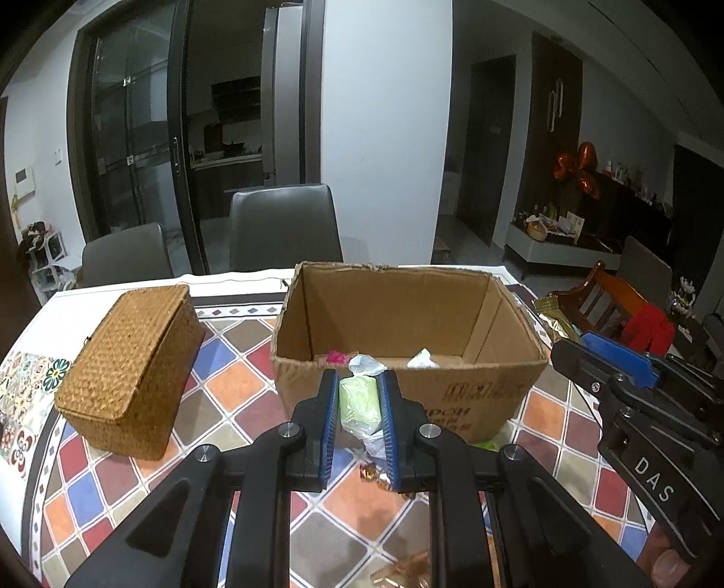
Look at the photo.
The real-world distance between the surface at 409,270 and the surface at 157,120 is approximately 171.0 cm.
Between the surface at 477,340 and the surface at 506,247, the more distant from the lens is the surface at 506,247.
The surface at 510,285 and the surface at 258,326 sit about 55.5 cm from each other.
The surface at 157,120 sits 99.1 cm from the camera.
